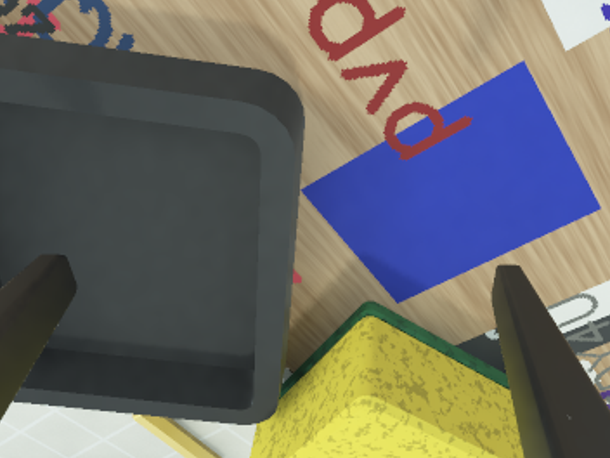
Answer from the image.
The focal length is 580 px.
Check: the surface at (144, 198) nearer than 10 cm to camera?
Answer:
no
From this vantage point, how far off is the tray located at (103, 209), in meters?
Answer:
0.174 m
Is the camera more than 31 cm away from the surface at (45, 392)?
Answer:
no
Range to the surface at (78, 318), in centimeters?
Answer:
20.2 cm
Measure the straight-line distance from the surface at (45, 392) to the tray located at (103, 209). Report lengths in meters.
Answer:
0.069 m
